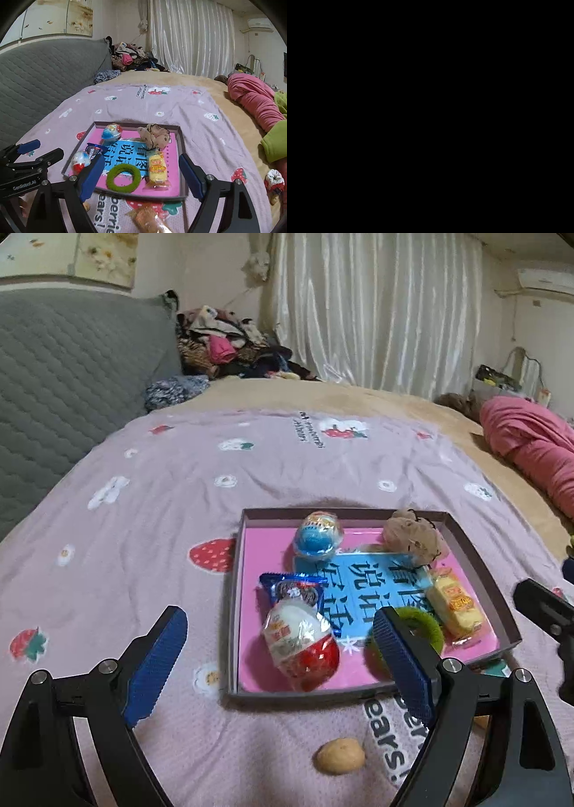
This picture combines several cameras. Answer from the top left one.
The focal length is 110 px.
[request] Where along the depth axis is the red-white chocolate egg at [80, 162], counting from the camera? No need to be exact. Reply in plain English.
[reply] The depth of the red-white chocolate egg at [80, 162] is 21 cm.
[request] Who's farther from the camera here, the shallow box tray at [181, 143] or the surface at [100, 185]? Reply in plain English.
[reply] Depth comparison of the shallow box tray at [181, 143] and the surface at [100, 185]: the farther is the shallow box tray at [181, 143].
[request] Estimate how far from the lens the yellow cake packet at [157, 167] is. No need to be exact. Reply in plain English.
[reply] Relative to the camera, the yellow cake packet at [157, 167] sits at a depth of 23 cm.
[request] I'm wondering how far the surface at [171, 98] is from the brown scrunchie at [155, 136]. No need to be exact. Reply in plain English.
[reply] Going straight from the brown scrunchie at [155, 136] to the surface at [171, 98] covers 34 cm.
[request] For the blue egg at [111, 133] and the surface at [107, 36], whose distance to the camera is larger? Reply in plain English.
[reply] Given the blue egg at [111, 133] and the surface at [107, 36], the farther one from the lens is the surface at [107, 36].
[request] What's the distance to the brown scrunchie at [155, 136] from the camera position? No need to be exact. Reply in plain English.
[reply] The camera's distance to the brown scrunchie at [155, 136] comes out to 29 cm.
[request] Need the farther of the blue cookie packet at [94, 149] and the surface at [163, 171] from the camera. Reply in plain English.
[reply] Of the two, the blue cookie packet at [94, 149] and the surface at [163, 171], the farther is the blue cookie packet at [94, 149].
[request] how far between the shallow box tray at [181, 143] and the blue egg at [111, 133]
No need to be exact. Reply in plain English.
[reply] A straight line from the shallow box tray at [181, 143] to the blue egg at [111, 133] would be 21 cm long.
